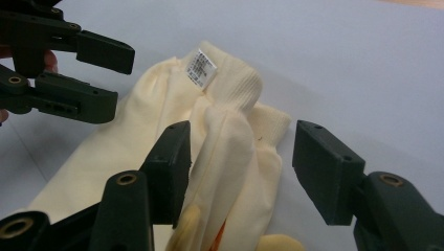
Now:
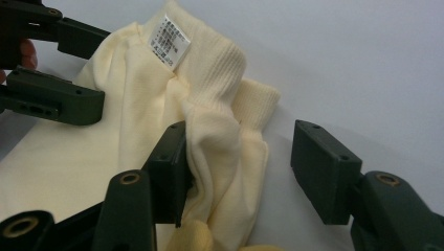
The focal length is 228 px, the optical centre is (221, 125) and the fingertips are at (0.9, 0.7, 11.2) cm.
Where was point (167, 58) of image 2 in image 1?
[198, 80]
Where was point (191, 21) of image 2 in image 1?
[221, 54]
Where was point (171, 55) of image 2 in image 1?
[201, 79]
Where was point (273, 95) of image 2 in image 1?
[287, 120]
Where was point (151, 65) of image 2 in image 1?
[186, 86]
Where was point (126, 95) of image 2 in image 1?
[164, 108]
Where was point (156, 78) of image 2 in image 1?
[188, 96]
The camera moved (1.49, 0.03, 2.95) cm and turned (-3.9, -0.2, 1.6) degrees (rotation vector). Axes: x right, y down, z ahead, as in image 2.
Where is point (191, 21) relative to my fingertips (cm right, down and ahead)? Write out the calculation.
In image 1: (221, 54)
Lens distortion: small
With the camera's turn undone = (221, 54) rotated by (3.9, 0.2, -1.6) degrees = (220, 37)
Parallax in x = 220 - 191 = 29 px
Pixels from centre = 220 - 221 = -1 px
Depth = (focal length * move right - pixels from centre * move ahead) / parallax = (228 * 1.49 - (-1) * 2.95) / 29 = (339.72 - (-2.95)) / 29 = 342.67 / 29 = 11.8 cm
Right of the camera = (x - centre x) * depth / focal length = (191 - 221) * 11.8 / 228 = -1.6 cm
Down from the camera = (y - centre y) * depth / focal length = (21 - 125) * 11.8 / 228 = -5.4 cm
From the fingertips = (right, down, depth) - fingertips = (-1.6, -5.4, 11.8) - (0.9, 0.7, 11.2) = (-2.5, -6.1, 0.6) cm
Between the fingers? no
